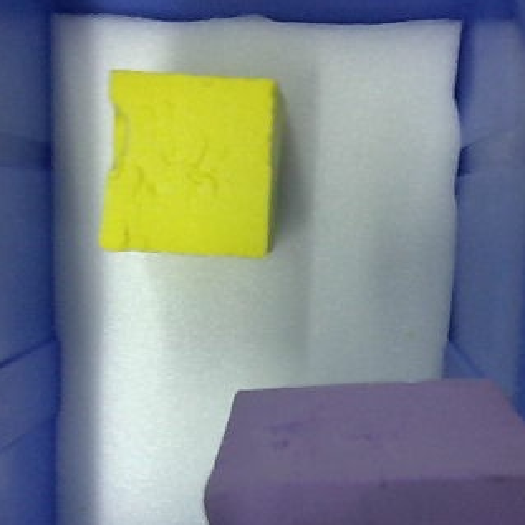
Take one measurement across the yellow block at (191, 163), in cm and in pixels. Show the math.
True size ≈ 5.8 cm
Endpoints: (114, 159), (273, 169)
Apparent size = √((273 − 114)² + (169 − 159)²) = 159 px
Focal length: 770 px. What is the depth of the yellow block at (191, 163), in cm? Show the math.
Distance = focal length × true size ÷ apparent size = 770 × 5.8 ÷ 159 = 28.1 cm
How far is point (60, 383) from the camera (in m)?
0.328
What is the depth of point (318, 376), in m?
0.330
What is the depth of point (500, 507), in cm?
12.7
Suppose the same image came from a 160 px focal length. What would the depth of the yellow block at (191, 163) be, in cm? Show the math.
Distance = focal length × true size ÷ apparent size = 160 × 5.8 ÷ 159 = 5.8 cm
